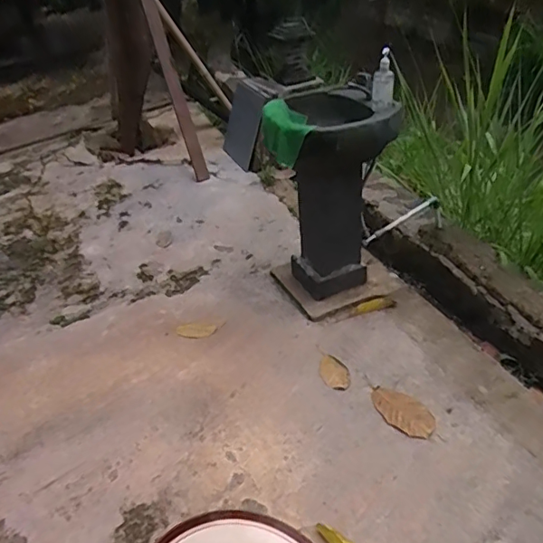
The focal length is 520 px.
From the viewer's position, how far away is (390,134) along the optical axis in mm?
1758

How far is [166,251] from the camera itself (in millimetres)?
2609

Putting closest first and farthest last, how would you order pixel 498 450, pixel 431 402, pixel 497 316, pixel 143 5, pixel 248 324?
1. pixel 498 450
2. pixel 431 402
3. pixel 497 316
4. pixel 248 324
5. pixel 143 5

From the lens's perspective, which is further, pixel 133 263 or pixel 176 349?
pixel 133 263

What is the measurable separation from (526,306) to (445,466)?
70.1cm

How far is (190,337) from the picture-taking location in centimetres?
213.2

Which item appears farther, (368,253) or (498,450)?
(368,253)

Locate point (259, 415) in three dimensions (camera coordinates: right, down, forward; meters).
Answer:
(-0.042, 0.500, 1.809)

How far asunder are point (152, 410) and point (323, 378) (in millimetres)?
614

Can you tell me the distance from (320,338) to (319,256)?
35.5cm

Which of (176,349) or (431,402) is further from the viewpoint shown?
(176,349)

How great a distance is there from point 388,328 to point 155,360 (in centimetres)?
91.4

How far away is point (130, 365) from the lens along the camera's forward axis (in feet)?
6.596

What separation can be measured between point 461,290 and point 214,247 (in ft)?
3.795

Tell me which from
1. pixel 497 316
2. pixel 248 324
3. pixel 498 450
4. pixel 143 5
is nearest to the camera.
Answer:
pixel 498 450

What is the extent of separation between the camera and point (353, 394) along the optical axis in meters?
1.829

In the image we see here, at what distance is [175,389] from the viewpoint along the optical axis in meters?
1.888

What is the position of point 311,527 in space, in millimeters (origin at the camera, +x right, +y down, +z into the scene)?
(112, 711, 1452)

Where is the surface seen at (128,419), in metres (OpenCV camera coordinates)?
(-0.495, 0.511, 1.803)

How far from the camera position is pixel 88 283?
98.34 inches

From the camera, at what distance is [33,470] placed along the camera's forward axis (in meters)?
1.680

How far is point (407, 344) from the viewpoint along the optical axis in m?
1.974

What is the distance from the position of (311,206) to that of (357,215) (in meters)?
0.182
